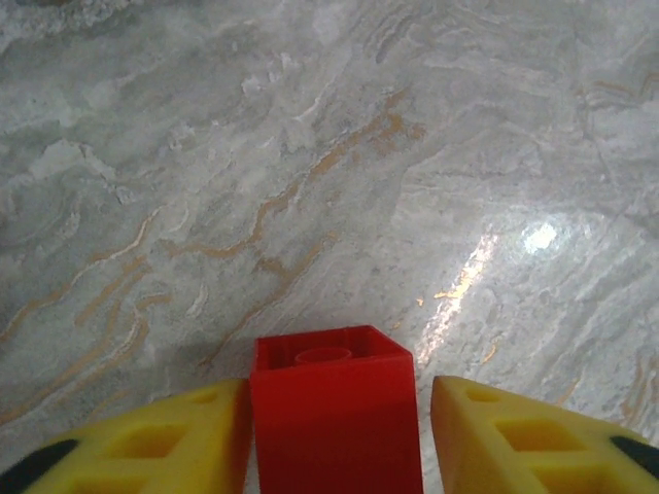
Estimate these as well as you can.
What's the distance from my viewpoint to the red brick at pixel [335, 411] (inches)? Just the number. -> 3.0
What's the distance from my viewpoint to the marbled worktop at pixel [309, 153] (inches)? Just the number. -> 4.2
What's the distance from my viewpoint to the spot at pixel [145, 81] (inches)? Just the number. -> 4.0
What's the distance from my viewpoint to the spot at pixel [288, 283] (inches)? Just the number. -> 4.2
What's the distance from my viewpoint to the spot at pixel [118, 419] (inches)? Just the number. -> 2.8
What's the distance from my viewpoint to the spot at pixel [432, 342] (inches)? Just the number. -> 4.4
